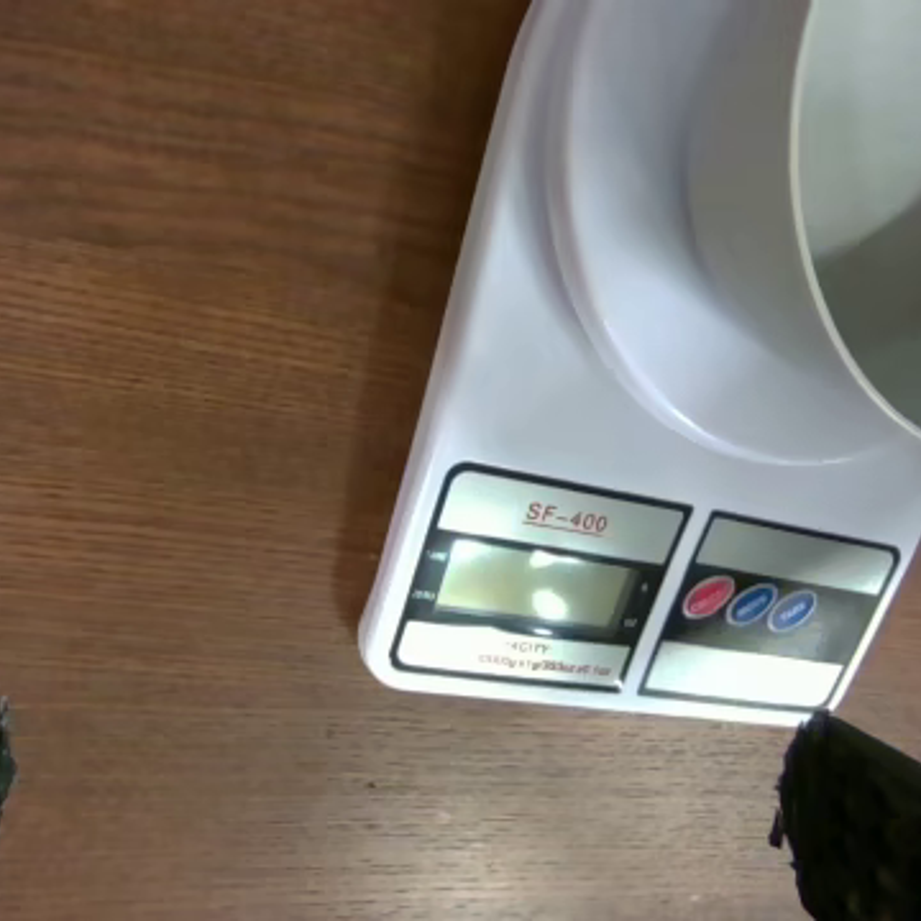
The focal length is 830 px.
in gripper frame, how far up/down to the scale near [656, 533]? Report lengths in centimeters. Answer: You'd move 3.8 cm down.
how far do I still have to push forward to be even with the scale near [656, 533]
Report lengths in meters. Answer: Looks like 0.112 m.
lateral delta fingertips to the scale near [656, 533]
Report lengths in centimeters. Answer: It comes to 6.3 cm right.
